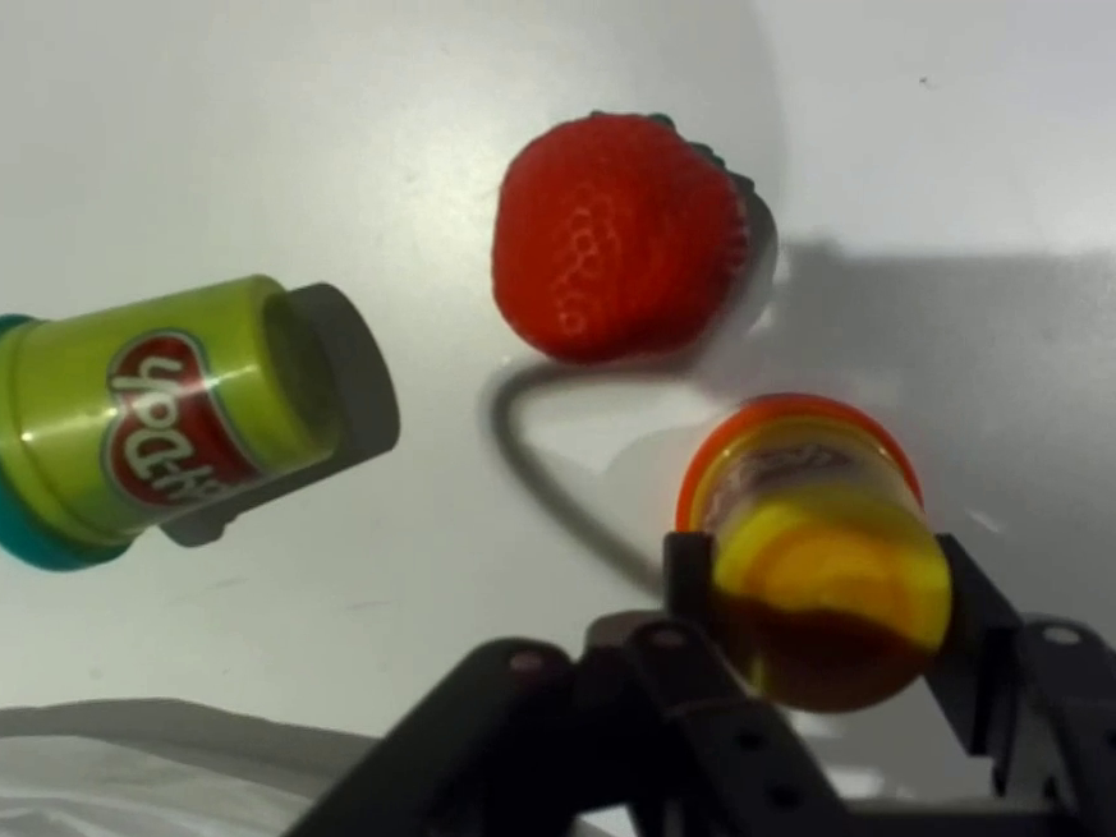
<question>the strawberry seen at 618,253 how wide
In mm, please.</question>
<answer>44 mm</answer>
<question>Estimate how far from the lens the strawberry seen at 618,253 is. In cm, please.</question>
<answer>15 cm</answer>
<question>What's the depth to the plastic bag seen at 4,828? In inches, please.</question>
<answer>8 in</answer>
